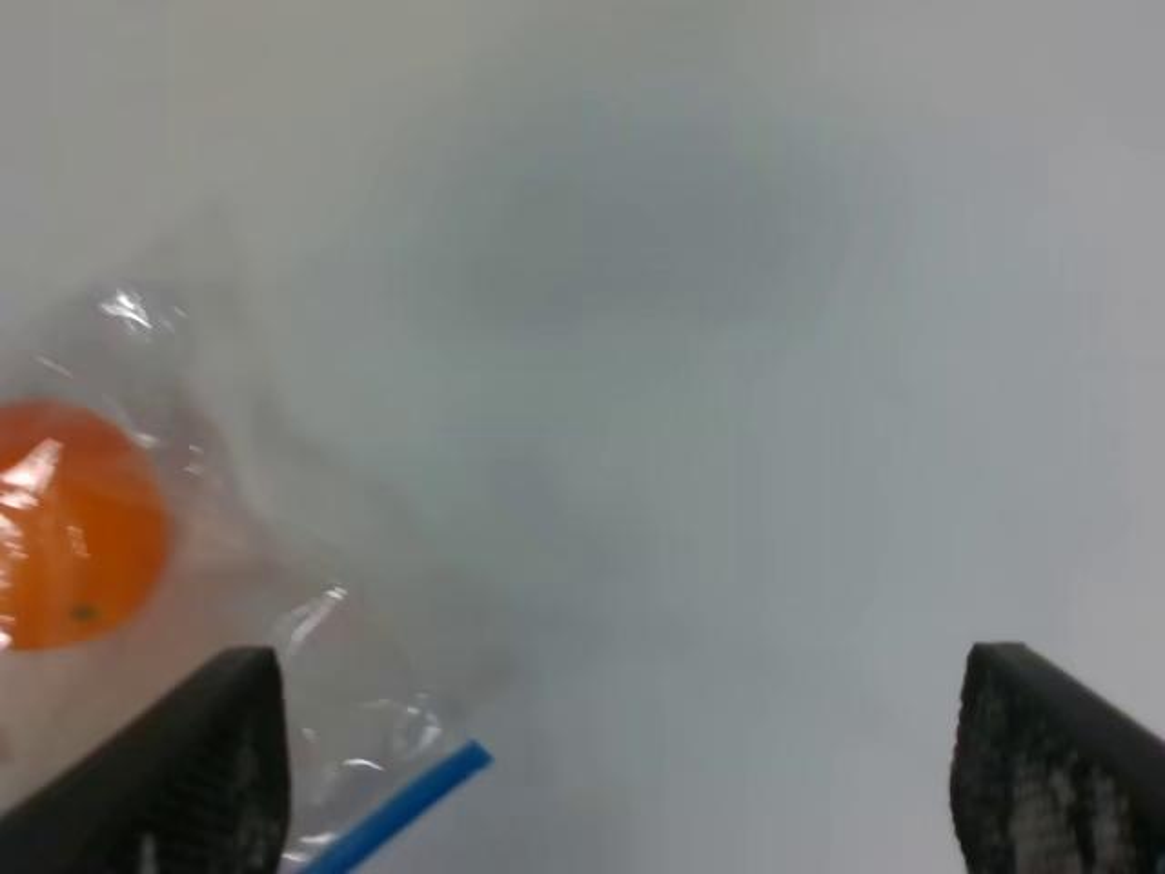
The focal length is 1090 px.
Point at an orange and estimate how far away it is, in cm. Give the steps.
Position in the image: (73, 525)
Opposite edges: (86, 410), (86, 640)
Span in the image = 640 - 410 = 230 px
Physical span ≈ 7.5 cm
Depth = focal length × physical span / span in the image = 1090 × 7.5 / 230 = 35.5 cm
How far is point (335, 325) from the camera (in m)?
0.391
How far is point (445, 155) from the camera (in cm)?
41.3
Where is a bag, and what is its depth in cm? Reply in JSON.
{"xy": [257, 583], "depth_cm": 35.9}
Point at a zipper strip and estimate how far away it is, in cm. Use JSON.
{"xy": [410, 802], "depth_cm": 32.5}
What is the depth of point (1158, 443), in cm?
33.5
